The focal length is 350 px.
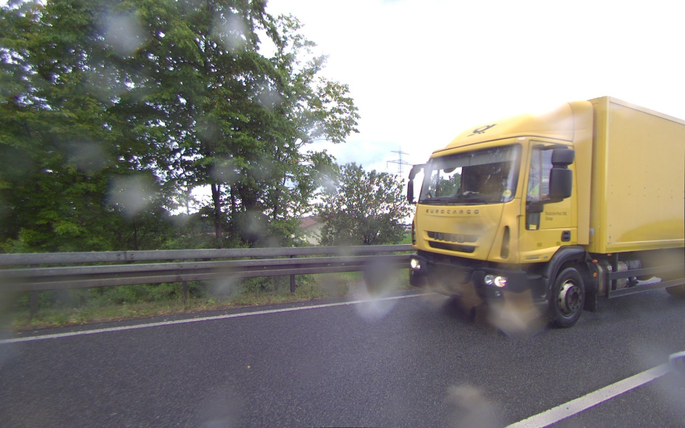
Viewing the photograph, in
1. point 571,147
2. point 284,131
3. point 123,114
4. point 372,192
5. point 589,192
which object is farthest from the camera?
point 372,192

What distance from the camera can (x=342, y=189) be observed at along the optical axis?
34323 mm

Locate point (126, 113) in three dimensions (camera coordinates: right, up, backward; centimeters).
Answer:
(-494, 223, -793)

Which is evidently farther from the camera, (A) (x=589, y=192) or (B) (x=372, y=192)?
(B) (x=372, y=192)

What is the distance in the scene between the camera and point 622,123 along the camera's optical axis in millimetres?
5604

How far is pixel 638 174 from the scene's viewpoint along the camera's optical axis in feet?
18.7

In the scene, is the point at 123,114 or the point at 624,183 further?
the point at 123,114

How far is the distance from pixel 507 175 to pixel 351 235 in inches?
934

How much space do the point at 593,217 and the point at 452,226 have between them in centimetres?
222

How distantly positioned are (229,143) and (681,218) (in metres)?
9.34

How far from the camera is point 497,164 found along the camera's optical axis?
6103 mm

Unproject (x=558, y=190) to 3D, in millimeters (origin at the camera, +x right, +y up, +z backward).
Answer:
(3079, 353, -5065)

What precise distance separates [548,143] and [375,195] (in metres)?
25.4

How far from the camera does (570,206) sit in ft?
17.3

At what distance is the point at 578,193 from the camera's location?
558 centimetres

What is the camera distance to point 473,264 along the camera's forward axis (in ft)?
19.8

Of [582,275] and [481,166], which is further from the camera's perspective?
[481,166]

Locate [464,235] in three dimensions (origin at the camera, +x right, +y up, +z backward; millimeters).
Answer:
(2148, -325, -6322)

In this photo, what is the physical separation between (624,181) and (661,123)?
1.52 metres

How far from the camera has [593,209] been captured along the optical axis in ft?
18.0

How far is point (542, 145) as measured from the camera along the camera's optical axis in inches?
212

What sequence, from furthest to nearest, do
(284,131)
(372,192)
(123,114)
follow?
(372,192) → (284,131) → (123,114)

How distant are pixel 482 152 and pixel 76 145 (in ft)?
27.9
